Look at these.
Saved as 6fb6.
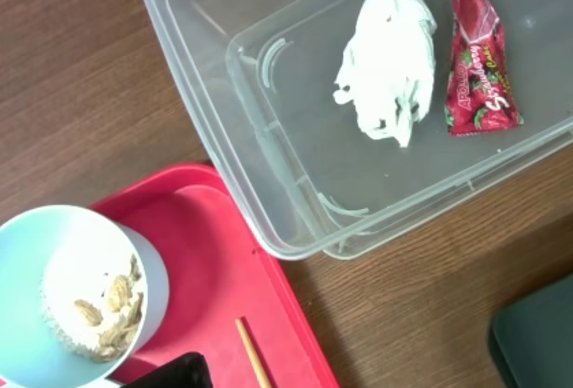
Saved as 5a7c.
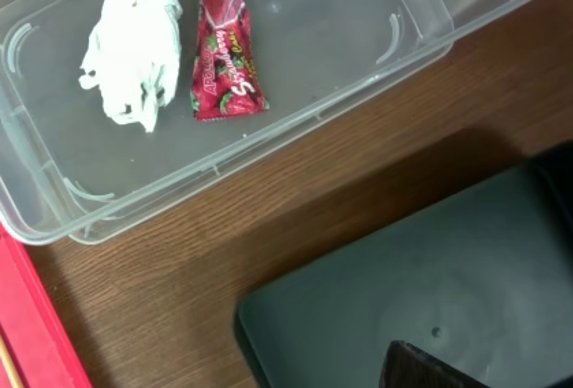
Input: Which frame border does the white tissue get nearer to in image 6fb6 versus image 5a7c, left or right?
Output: right
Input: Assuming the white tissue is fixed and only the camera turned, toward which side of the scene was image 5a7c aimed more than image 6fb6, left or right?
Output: right
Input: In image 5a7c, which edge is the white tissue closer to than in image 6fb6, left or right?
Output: left
